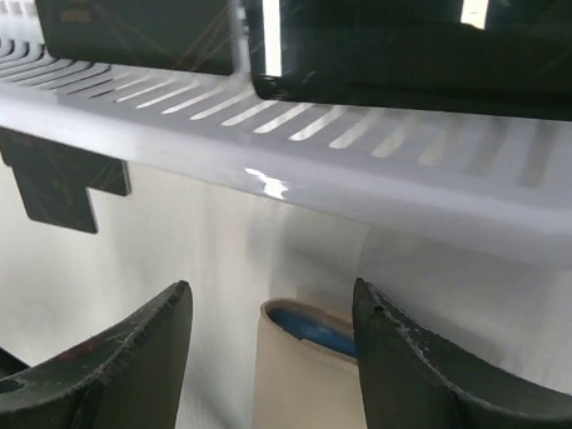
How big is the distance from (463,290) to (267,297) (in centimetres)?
6.9

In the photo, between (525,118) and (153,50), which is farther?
(153,50)

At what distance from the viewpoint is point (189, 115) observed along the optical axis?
0.408 feet

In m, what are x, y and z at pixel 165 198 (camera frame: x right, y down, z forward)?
(-0.045, -0.006, 0.183)

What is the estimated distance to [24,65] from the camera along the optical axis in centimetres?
17.4

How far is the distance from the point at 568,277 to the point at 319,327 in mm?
70

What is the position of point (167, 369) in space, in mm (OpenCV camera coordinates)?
(-28, 37, 115)

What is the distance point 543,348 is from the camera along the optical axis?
0.13 meters

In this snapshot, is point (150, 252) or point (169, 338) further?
point (150, 252)

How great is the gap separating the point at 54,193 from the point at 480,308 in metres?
0.18

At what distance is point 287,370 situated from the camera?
0.15m

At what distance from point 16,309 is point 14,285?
0.068ft

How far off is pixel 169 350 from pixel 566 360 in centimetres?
10.1

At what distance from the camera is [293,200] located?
0.10 metres

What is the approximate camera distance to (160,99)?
13.9 centimetres

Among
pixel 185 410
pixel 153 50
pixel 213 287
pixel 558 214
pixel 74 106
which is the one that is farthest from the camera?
pixel 185 410

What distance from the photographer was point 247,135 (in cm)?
11.0

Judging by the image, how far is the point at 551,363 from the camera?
12.7 centimetres

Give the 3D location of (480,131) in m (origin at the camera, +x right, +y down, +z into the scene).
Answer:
(0.045, -0.019, 0.114)

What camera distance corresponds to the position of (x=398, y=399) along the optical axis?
0.309 feet

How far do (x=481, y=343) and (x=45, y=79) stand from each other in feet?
0.51

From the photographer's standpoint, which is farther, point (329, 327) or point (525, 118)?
point (329, 327)

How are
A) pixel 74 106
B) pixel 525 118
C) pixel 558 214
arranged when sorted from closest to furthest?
pixel 558 214 < pixel 525 118 < pixel 74 106
